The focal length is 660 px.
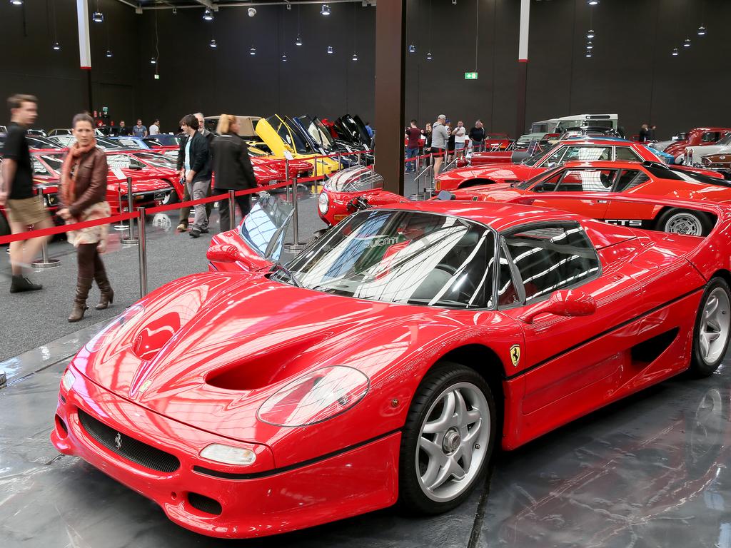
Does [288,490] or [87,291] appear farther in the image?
[87,291]

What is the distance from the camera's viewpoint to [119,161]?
37.3 ft

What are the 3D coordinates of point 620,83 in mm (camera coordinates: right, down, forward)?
(12633, -9417, 32875)

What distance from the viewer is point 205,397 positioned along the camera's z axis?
230 centimetres

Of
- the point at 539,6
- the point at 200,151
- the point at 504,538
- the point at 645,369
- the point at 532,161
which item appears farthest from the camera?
the point at 539,6

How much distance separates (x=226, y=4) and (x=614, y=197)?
110 ft

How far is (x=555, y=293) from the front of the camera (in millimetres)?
2859

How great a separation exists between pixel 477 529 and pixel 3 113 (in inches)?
1212

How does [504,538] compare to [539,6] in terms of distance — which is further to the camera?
[539,6]

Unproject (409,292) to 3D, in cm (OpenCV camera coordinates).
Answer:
(19, 8, 291)

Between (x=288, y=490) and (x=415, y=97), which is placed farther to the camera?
(x=415, y=97)

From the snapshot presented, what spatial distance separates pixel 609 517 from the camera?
2.60 m

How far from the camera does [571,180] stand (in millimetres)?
8516

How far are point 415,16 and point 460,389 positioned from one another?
114 feet

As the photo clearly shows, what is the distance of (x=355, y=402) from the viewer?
221 cm

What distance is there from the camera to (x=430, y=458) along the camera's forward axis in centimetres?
249

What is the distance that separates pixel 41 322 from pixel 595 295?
4.22 metres

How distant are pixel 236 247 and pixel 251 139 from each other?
655 inches

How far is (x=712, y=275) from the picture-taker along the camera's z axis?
13.2 feet

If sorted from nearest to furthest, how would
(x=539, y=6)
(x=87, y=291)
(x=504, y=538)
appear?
(x=504, y=538)
(x=87, y=291)
(x=539, y=6)

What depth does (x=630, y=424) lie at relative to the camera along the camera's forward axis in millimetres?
3504

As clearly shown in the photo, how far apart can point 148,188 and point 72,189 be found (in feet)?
17.4

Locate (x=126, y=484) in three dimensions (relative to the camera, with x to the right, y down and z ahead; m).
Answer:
(-0.83, 0.73, 2.30)
